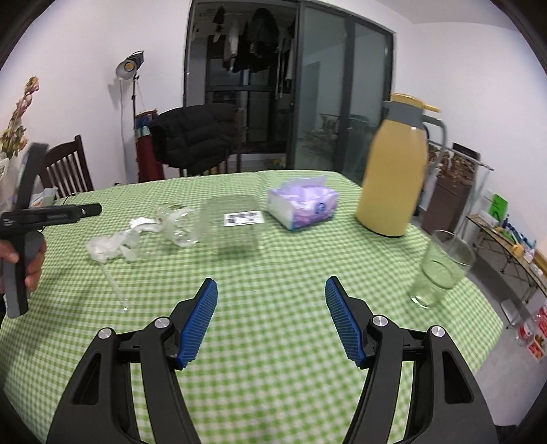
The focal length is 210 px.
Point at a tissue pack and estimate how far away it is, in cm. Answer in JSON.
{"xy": [303, 205], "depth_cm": 39.7}
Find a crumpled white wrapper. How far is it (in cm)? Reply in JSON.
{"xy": [109, 247], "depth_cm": 30.5}
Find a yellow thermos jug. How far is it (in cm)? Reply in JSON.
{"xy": [393, 170], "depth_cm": 35.8}
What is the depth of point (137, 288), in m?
0.261
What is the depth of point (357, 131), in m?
2.130
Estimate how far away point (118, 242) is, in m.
0.320
